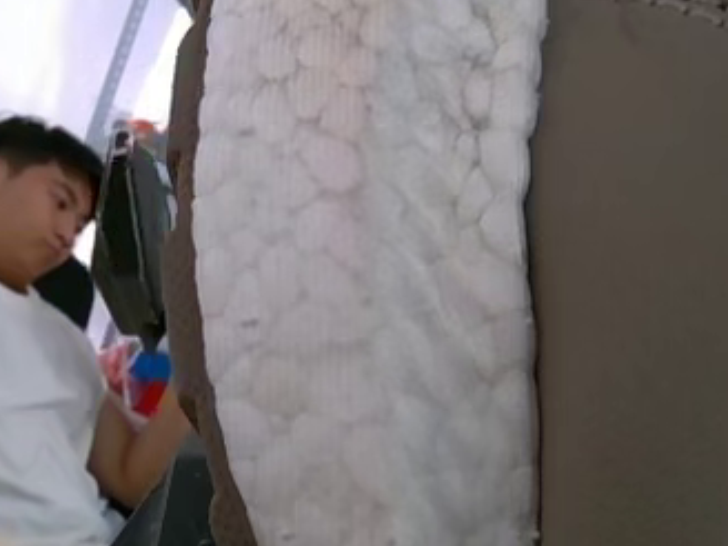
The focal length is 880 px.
distance camera point [467, 498]
(in cm) Just the number.
Answer:
5.8
How far away does point [642, 493] sit from the point where this was shot (cm)? Just the number.
Answer:
5.7
distance from camera to point [393, 12] (cm)? Just the number.
Answer:
6.3
From where this photo was taken, how far away is point [223, 231] (cm)? Just the number.
Answer:
6.2
Estimate depth: point [451, 509]. (in cm) Just the number.
Answer:
5.7
Please determine how far apart point [451, 509] and point [191, 109] are. (in cm) Just the number.
Answer:
3.5
